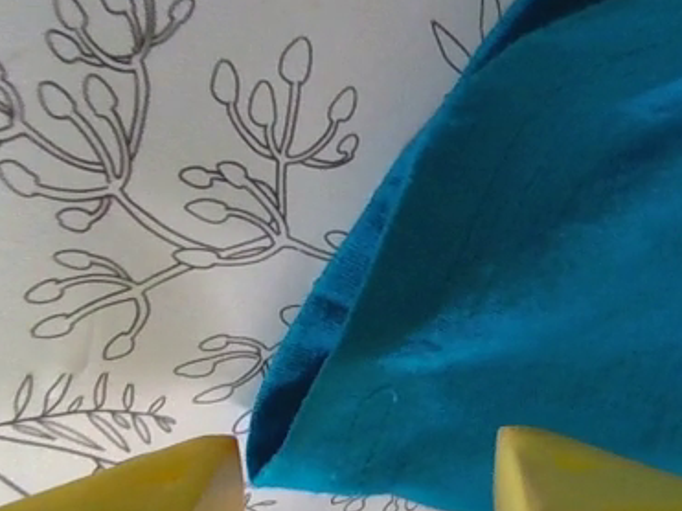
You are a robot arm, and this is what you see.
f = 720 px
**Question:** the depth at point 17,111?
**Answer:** 9 cm

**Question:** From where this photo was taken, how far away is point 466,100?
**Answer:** 10 cm

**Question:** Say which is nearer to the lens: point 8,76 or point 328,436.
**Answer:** point 8,76

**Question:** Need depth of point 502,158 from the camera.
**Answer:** 10 cm

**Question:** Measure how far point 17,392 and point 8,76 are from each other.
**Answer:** 4 cm

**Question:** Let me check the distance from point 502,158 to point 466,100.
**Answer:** 1 cm

